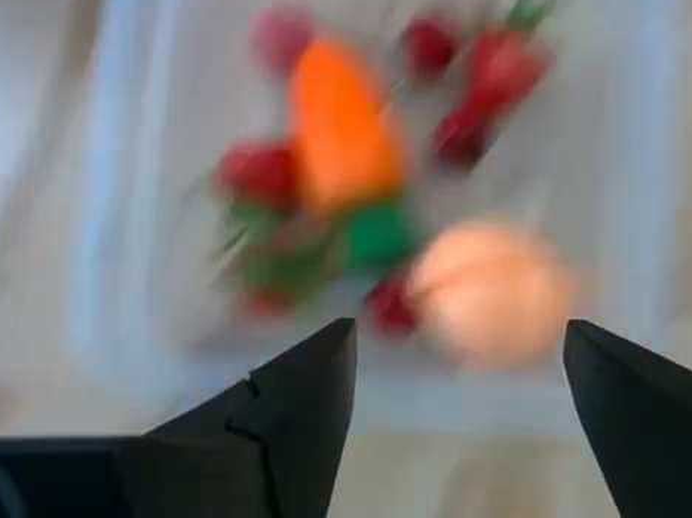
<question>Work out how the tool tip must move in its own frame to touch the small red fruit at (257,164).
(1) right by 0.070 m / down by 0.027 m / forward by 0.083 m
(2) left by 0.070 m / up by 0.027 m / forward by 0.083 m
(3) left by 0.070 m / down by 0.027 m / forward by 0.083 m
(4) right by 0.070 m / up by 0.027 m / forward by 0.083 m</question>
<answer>2</answer>
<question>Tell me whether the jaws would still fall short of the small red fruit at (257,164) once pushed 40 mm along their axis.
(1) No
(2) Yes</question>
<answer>2</answer>
